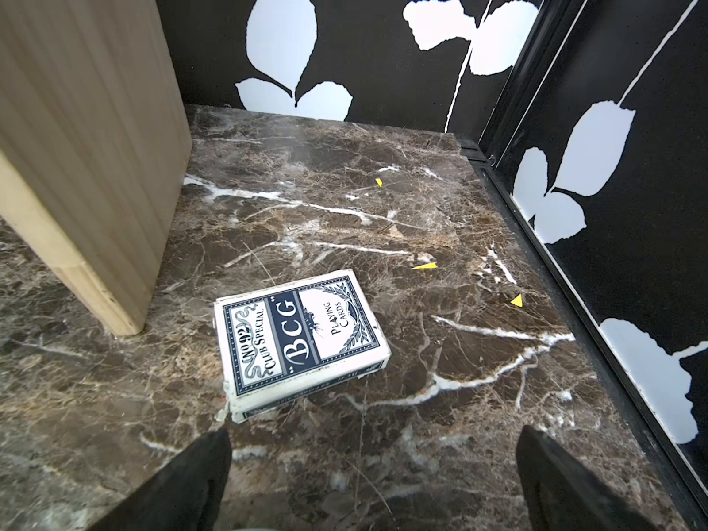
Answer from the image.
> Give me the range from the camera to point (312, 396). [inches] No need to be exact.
7in
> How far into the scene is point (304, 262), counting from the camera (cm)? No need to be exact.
23cm
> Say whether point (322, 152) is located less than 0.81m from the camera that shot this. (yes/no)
Yes
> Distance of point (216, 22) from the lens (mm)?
328mm
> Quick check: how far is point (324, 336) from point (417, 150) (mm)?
276mm
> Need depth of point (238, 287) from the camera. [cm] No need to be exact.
21cm
